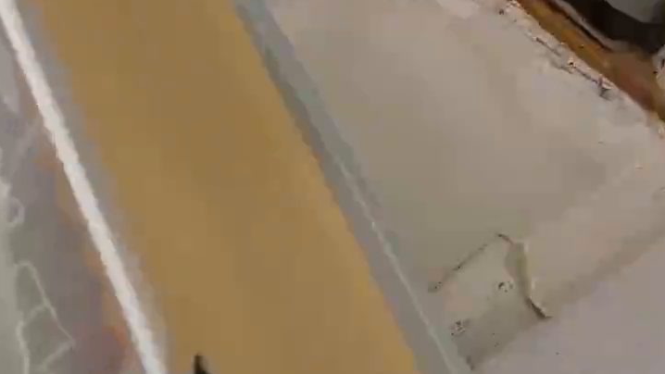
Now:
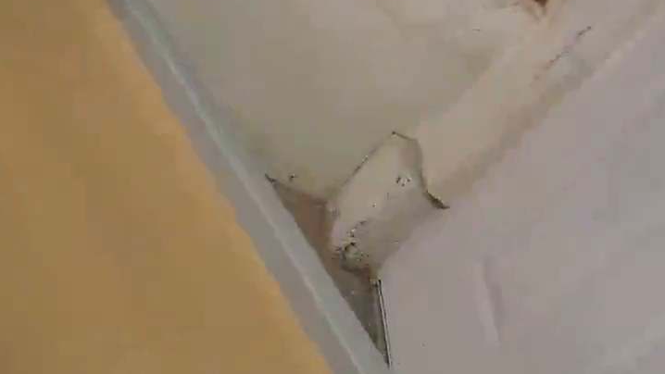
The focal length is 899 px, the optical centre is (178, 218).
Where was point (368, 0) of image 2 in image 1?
[490, 101]
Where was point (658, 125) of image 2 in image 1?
out of view
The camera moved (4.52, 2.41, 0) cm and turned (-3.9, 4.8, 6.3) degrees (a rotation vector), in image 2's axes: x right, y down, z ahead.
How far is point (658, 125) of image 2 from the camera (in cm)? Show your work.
In image 1: out of view, so can't triangulate
Depth by eye ≈ 124.7 cm
